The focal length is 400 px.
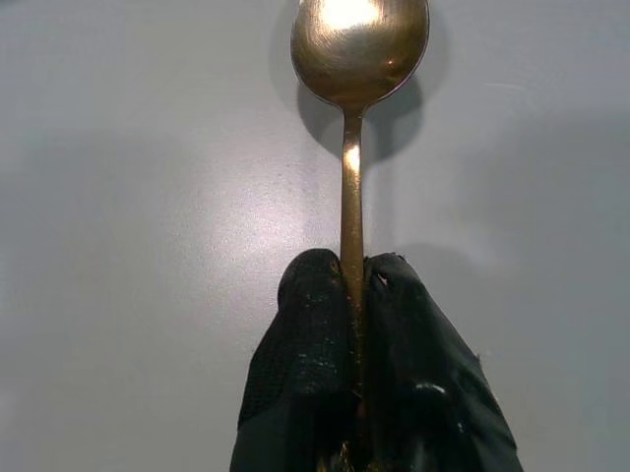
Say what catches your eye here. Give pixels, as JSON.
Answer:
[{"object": "brass-coloured spoon", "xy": [351, 148]}]

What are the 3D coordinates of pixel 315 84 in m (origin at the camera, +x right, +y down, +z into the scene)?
(-0.001, -0.045, 0.120)

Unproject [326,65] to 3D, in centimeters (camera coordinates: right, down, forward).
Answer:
(0.3, -5.0, 11.8)

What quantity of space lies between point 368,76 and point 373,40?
0.033 ft

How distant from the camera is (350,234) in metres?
0.098

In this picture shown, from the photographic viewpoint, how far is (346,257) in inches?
3.78

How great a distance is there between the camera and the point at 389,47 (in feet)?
0.380

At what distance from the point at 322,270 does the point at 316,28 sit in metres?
0.076

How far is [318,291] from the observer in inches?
3.06

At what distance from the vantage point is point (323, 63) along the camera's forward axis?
11.9 centimetres

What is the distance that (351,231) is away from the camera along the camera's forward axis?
0.324ft

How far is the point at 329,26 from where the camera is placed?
117 mm

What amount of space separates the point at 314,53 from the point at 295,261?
0.212 feet

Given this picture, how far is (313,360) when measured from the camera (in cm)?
6.8
